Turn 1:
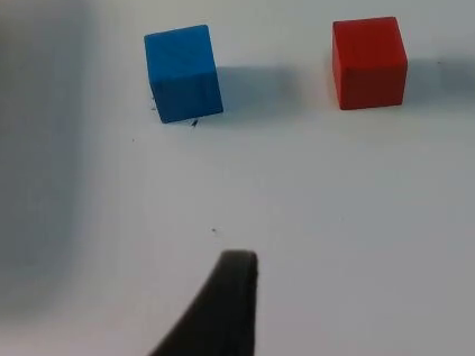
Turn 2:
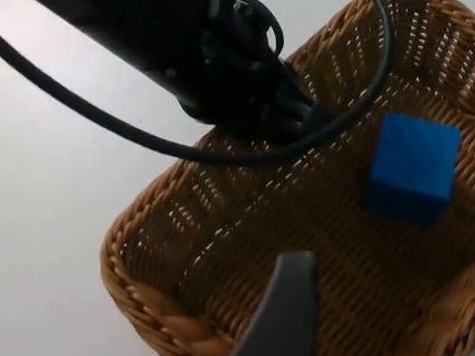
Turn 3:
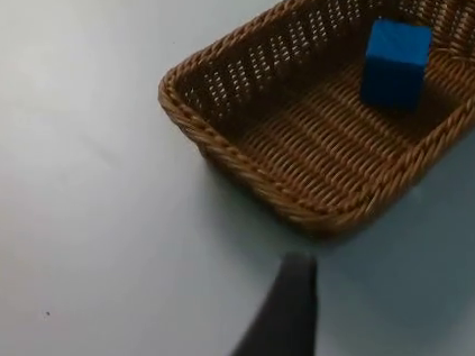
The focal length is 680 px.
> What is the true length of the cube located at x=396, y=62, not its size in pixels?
My estimate is 0.070 m.
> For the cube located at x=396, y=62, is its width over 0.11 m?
No
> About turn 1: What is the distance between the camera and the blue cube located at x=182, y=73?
Somewhere near 0.488 m.
